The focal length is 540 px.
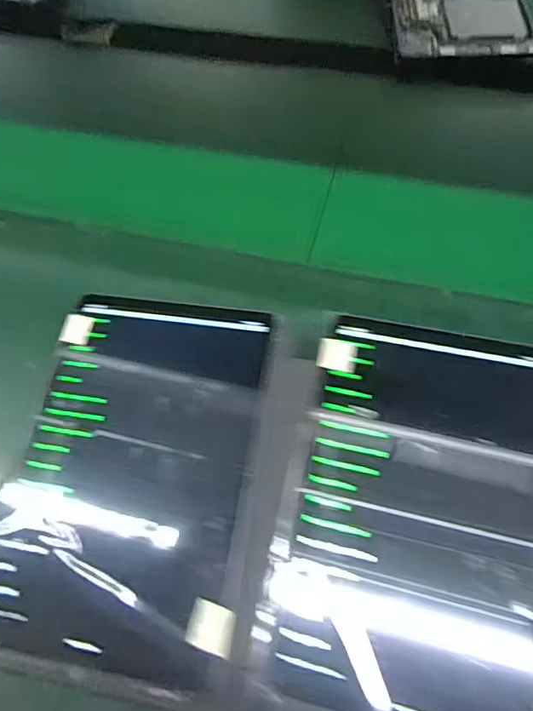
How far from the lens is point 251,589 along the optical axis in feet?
1.10

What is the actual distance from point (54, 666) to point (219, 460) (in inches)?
6.06

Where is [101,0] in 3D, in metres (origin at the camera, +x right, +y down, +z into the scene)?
(-0.280, -0.601, 0.873)

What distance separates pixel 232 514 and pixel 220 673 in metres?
0.09

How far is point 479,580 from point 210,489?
0.561 ft

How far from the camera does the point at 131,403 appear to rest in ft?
1.27

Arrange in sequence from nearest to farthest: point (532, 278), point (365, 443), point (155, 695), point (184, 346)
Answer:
point (155, 695)
point (365, 443)
point (184, 346)
point (532, 278)

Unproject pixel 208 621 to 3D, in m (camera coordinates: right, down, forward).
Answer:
(-0.035, 0.155, 0.321)

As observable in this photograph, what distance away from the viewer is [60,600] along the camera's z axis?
1.089ft

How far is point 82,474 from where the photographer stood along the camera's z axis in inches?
14.42

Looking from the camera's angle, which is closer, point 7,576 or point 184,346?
point 7,576

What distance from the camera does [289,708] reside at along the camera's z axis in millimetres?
307

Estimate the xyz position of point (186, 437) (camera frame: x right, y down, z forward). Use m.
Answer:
(-0.057, 0.057, 0.380)

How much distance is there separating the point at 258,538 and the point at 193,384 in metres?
0.12

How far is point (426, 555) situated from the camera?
33.8cm

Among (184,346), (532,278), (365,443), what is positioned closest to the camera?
(365,443)

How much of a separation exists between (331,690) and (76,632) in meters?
0.15

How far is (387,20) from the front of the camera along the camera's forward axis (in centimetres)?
67.3

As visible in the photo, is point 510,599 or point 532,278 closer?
point 510,599

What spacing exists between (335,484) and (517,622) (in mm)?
124

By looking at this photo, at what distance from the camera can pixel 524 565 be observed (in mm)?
331

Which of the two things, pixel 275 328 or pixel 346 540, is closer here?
pixel 346 540

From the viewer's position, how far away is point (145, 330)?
41.7 cm
